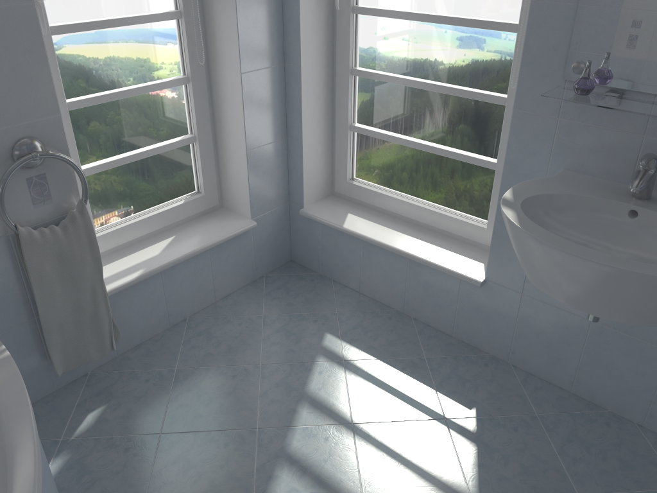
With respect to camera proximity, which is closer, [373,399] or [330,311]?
[373,399]

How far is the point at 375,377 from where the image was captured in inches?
87.2

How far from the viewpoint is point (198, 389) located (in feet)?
7.05

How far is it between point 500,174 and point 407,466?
1135mm

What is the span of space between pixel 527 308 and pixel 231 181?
1.40 meters

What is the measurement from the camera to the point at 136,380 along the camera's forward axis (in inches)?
86.3

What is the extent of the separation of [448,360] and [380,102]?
113 centimetres

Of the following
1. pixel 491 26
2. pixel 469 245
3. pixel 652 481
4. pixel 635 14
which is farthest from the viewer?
pixel 469 245

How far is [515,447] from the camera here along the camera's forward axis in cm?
192

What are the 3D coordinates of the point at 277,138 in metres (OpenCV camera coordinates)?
(-0.23, -0.49, 2.61)

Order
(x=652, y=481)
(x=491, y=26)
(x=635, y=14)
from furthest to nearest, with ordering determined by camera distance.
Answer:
(x=491, y=26)
(x=652, y=481)
(x=635, y=14)

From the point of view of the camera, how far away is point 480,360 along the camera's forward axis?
2300 mm

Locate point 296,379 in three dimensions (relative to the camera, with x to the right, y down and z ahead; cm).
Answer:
(-13, 52, 220)

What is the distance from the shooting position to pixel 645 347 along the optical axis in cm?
189

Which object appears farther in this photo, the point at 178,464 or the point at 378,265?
the point at 378,265

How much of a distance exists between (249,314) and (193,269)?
0.32m

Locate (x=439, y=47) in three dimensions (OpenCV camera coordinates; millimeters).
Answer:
(428, -771, 2201)

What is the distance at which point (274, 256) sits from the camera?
9.39 feet

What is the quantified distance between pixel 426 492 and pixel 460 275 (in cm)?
83

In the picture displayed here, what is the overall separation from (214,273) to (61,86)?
3.26ft

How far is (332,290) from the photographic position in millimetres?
2736

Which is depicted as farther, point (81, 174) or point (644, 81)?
point (81, 174)

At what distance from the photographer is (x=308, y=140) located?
8.61 feet
